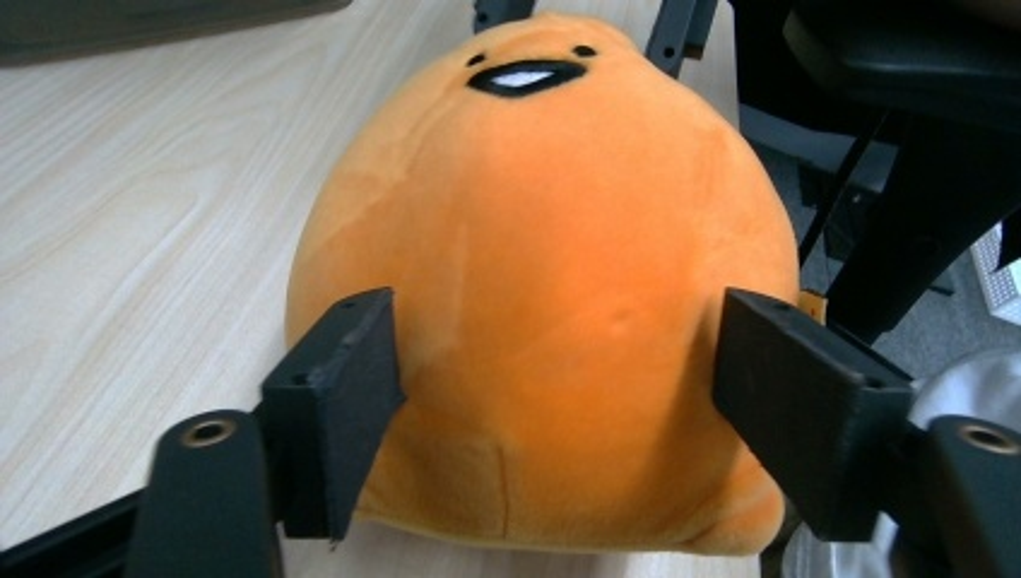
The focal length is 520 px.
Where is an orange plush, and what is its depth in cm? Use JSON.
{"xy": [543, 278], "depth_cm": 8.9}
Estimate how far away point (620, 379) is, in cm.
9.2
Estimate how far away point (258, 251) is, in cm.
19.9
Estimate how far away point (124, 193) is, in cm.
20.6
